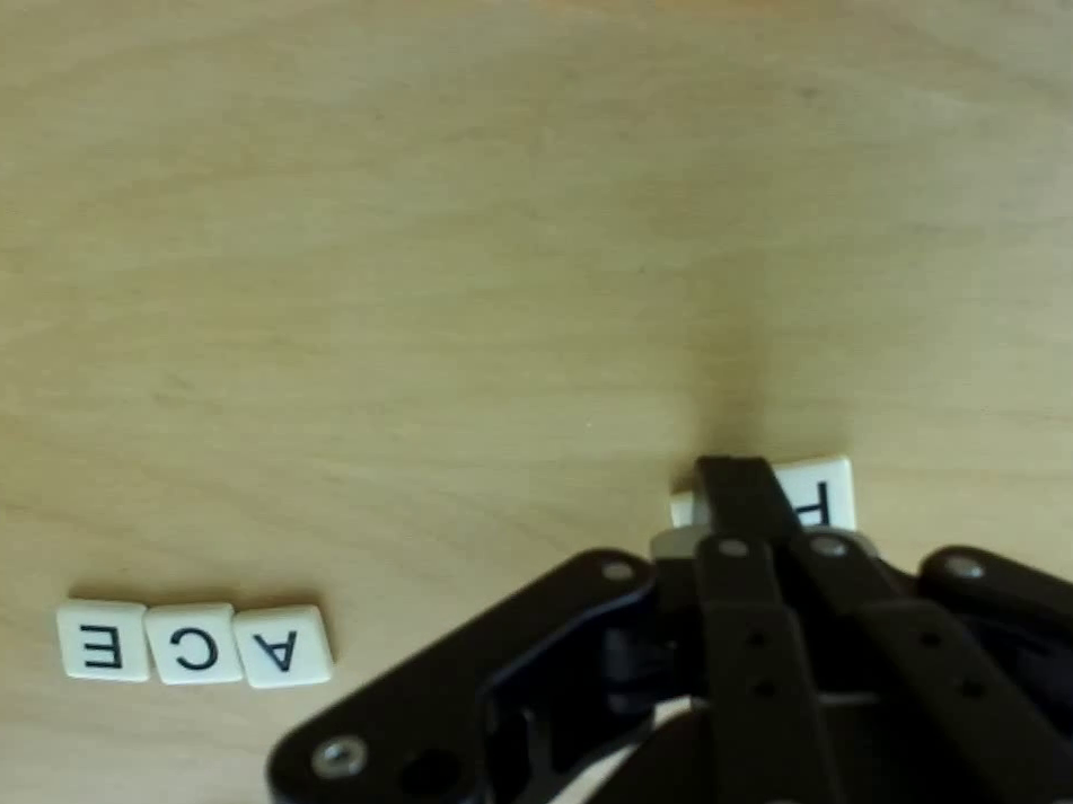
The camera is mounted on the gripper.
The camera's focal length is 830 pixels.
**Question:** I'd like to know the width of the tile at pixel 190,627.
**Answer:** About 0.019 metres.

